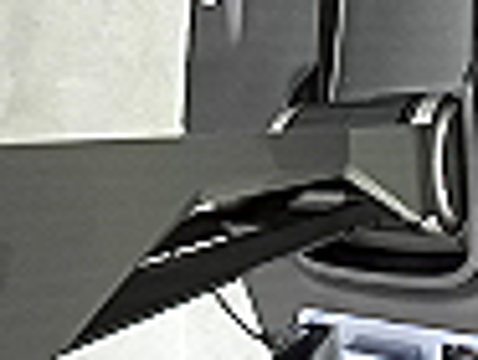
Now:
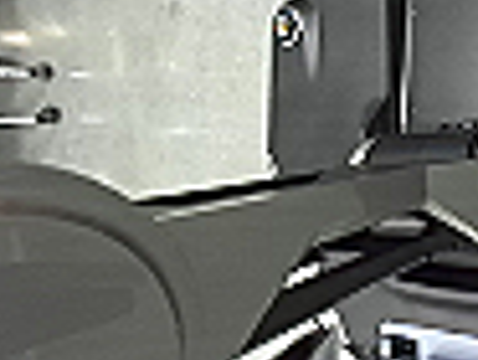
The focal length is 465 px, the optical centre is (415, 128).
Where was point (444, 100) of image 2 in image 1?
[379, 70]
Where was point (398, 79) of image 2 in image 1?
[330, 46]
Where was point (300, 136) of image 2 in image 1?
[218, 105]
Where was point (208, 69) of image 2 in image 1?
[124, 35]
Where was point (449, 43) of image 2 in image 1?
[386, 11]
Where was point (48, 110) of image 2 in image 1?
out of view
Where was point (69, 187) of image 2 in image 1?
out of view
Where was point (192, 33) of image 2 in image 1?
out of view
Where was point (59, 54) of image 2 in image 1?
out of view
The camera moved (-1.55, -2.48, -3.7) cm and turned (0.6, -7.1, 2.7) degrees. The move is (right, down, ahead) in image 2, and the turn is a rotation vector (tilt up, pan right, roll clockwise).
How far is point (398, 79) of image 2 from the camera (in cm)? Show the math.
Same point in image 1: (330, 46)
Lens distortion: small
Corrected for the turn = (330, 46) rotated by (-0.6, 7.1, -2.7) degrees = (385, 55)
Disparity in y = 55 - 79 = -24 px
Pixels from centre = 55 - 128 = -73 px
Depth = (focal length * move down - pixels from centre * move ahead) / disparity = (465 * (-2.48) - (-73) * (-3.7)) / (-24) = (-1153.2 - 270.1) / (-24) = -1423.3 / (-24) = 59.3 cm
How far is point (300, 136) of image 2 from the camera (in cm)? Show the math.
Same point in image 1: (218, 105)
Lens distortion: small
Corrected for the turn = (218, 105) rotated by (-0.6, 7.1, -2.7) degrees = (282, 118)
Disparity in x = 282 - 300 = -18 px
Pixels from centre = 282 - 415 = -133 px
Depth = (focal length * move right - pixels from centre * move ahead) / disparity = (465 * (-1.55) - (-133) * (-3.7)) / (-18) = (-720.75 - 492.1) / (-18) = -1212.85 / (-18) = 67.4 cm
